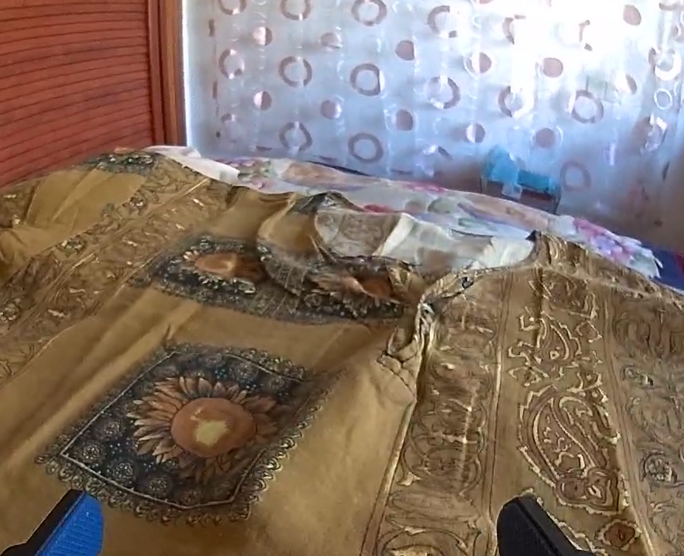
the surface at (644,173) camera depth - 1.69 m.
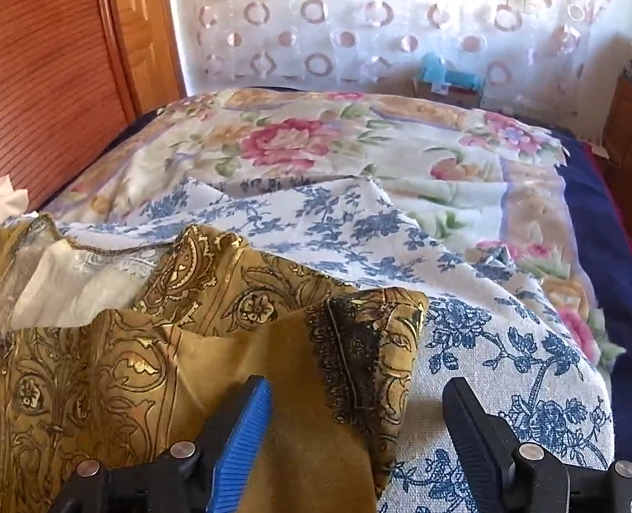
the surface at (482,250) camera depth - 0.50 m.
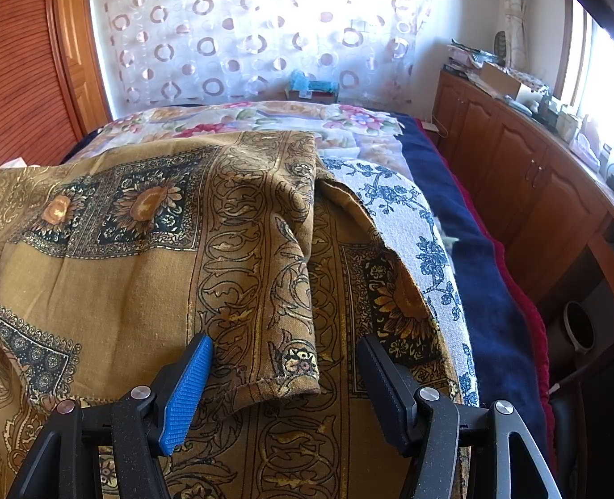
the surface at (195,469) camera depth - 0.07 m.
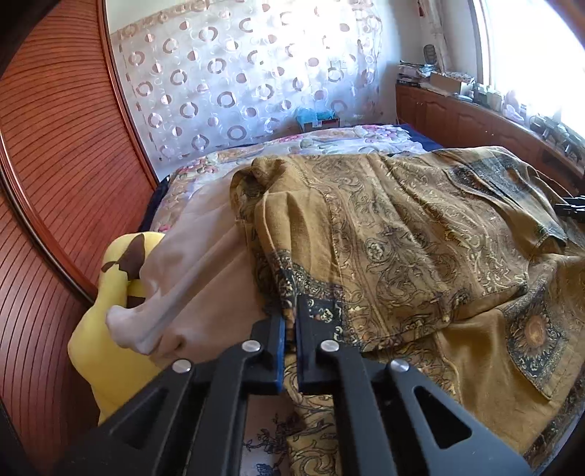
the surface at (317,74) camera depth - 1.45 m.
